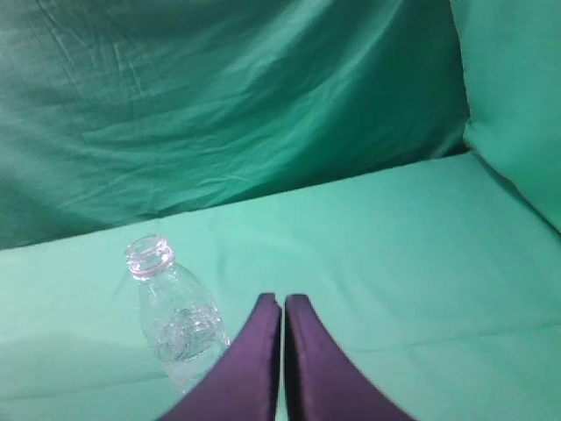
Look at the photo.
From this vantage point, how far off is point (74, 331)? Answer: It's 21.1 in away.
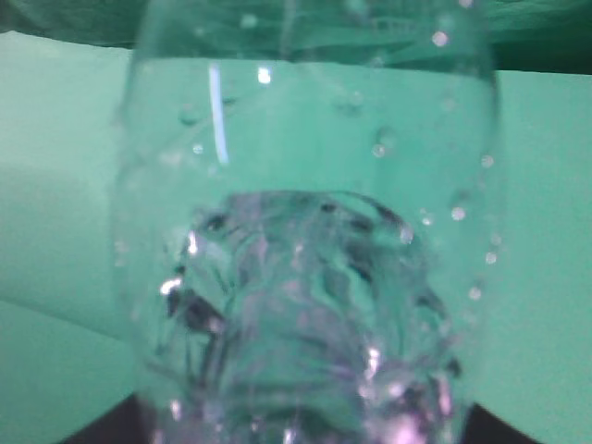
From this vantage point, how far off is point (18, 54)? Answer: It's 24.0 in away.
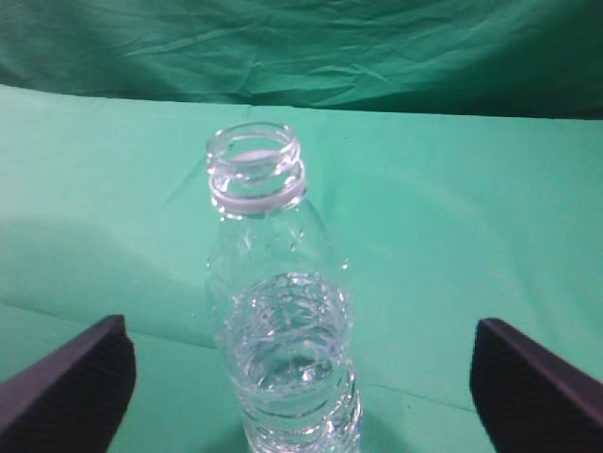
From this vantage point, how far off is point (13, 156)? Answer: It's 21.6 in away.
